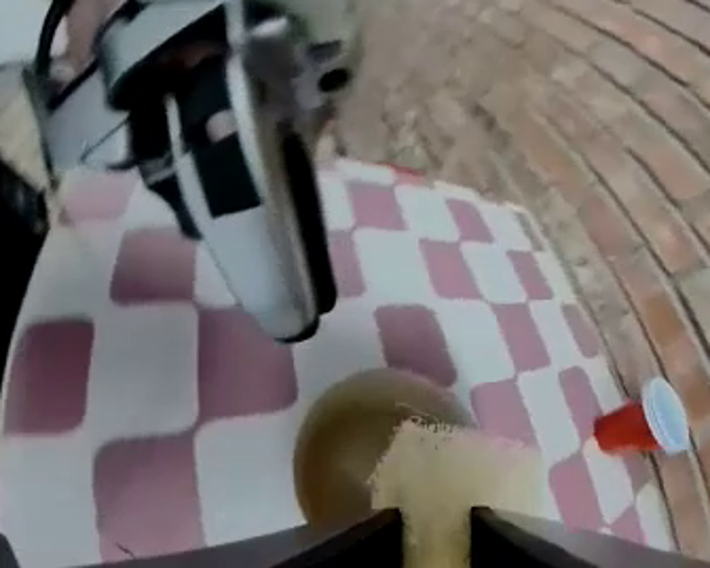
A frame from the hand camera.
camera-nearest of the surface at <658, 199> and the surface at <216, 518> - the surface at <216, 518>
depth offset the surface at <457, 161> relative to the surface at <634, 317> - 417 mm
the surface at <174, 119> depth estimate - 113 mm
the surface at <231, 131> depth estimate - 111 mm
distance from the surface at <231, 131> to the surface at <174, 119> - 25 mm
